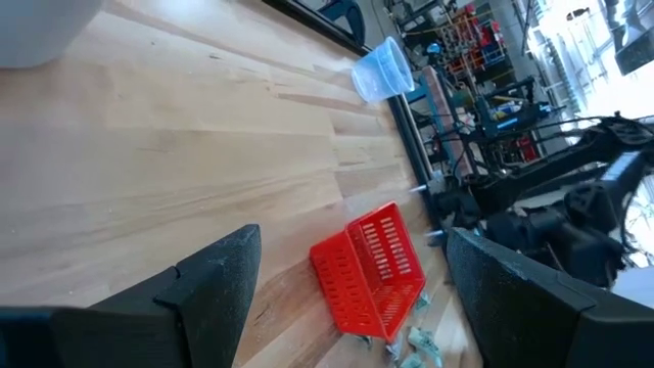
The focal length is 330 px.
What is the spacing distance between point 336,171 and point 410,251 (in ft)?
0.461

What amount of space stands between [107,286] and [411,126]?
0.757m

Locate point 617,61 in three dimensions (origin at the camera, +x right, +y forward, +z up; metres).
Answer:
(2.875, 3.267, 1.250)

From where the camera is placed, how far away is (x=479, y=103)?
2.250m

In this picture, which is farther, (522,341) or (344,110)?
(344,110)

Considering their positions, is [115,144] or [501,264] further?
[115,144]

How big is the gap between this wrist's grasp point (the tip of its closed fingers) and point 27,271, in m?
0.161

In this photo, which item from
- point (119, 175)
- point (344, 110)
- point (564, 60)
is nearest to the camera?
point (119, 175)

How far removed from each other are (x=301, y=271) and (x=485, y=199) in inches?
20.28

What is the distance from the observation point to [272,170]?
1.083 ft

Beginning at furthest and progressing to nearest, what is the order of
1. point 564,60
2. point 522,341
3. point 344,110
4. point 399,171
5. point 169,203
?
point 564,60
point 399,171
point 344,110
point 169,203
point 522,341

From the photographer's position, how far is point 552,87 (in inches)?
138.05

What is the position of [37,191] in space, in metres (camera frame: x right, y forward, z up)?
(-0.150, 0.168, -0.002)

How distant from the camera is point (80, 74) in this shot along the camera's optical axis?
204 mm

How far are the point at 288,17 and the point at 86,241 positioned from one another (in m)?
0.402

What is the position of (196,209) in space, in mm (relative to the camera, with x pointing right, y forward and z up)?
(-98, 243, -16)

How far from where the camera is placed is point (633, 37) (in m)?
3.155

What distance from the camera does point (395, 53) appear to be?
2.061ft

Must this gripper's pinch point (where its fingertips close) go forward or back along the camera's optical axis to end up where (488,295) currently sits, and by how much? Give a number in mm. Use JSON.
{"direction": "back", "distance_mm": 26}

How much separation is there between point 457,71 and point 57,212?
3.907 m

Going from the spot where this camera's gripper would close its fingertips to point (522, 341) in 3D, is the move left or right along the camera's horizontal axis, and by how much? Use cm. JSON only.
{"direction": "right", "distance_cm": 3.3}

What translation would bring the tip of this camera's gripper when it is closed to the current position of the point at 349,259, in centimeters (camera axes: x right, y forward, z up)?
(0.9, 19.7, -4.7)

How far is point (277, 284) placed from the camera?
0.938 ft

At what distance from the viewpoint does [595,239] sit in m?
0.430

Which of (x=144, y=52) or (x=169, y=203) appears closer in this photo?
(x=169, y=203)

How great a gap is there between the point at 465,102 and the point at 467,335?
1.725m

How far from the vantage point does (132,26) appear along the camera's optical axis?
9.71 inches
